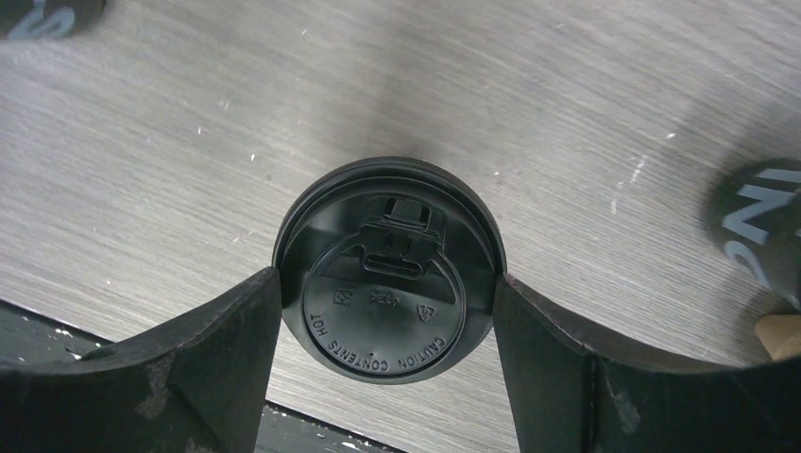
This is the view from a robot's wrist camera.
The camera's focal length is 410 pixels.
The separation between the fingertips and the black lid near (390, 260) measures 1.2 centimeters.
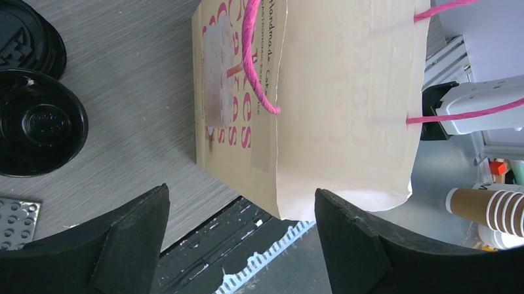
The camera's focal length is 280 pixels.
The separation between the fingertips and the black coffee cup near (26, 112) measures 28.5 centimeters.
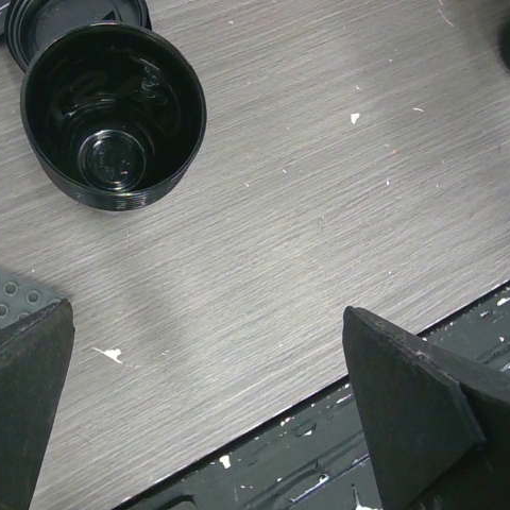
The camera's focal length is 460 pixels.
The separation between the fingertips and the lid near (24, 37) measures 24.9 centimeters.
